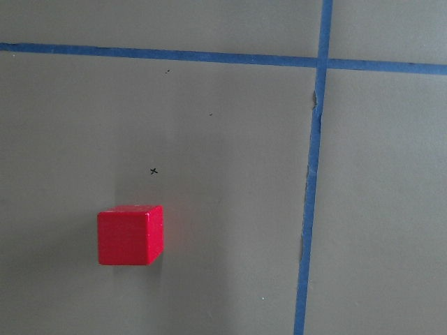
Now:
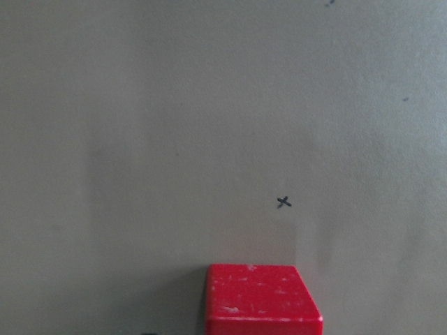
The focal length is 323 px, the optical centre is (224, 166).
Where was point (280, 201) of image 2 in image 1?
[152, 170]
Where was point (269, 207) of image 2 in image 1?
[146, 174]
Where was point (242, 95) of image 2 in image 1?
[128, 118]
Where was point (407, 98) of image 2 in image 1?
[211, 114]
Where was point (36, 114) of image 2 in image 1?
[33, 132]
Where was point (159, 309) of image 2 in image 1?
[93, 232]
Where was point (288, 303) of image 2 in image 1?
[138, 211]
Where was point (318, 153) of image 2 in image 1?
[169, 144]
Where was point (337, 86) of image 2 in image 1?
[175, 110]
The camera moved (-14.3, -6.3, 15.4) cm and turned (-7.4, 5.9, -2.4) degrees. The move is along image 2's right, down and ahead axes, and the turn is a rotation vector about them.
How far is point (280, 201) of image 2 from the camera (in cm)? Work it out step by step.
Match in image 1: (152, 170)
Lens distortion: small
Corrected for the turn = (152, 170) rotated by (7.4, -5.9, 2.4) degrees = (116, 124)
Shift in x = 116 - 280 = -164 px
Pixels from centre = 116 - 224 = -108 px
Depth = (focal length × move right - pixels from centre × move ahead) / shift = (323 × (-14.3) - (-108) × 15.4) / (-164) = (-4618.9 - (-1663.2)) / (-164) = -2955.7 / (-164) = 18.0 cm
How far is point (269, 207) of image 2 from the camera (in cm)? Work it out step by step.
Match in image 1: (146, 174)
Lens distortion: small
Corrected for the turn = (146, 174) rotated by (7.4, -5.9, 2.4) degrees = (110, 128)
Shift in x = 110 - 269 = -159 px
Pixels from centre = 110 - 224 = -114 px
Depth = (focal length × move right - pixels from centre × move ahead) / shift = (323 × (-14.3) - (-114) × 15.4) / (-159) = (-4618.9 - (-1755.6)) / (-159) = -2863.3 / (-159) = 18.0 cm
